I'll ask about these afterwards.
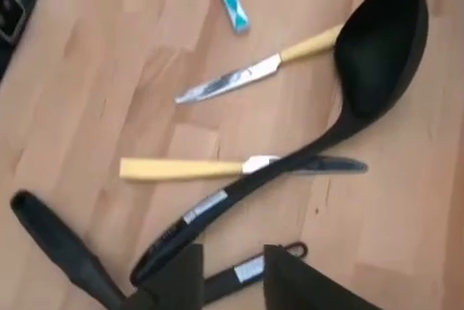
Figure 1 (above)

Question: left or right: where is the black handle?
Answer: left

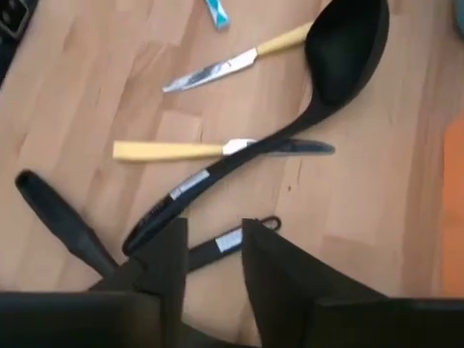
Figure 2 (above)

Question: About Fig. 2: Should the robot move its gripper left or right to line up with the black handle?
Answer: left

